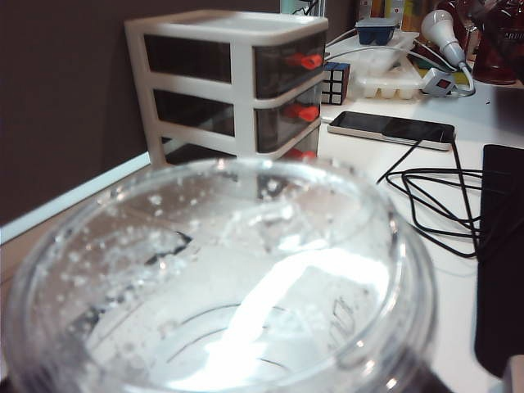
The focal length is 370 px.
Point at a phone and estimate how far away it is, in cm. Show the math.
Location: (388, 128)
Endpoints: (333, 120), (453, 138)
Apparent size = sqrt((453 - 333)**2 + (138 - 120)**2) = 121 px
Physical size ~ 16.1 cm
Depth = focal length * physical size / apparent size = 370 * 16.1 / 121 = 49.2 cm
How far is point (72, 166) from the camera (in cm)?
35.5
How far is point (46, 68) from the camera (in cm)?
30.6
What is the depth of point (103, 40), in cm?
34.2
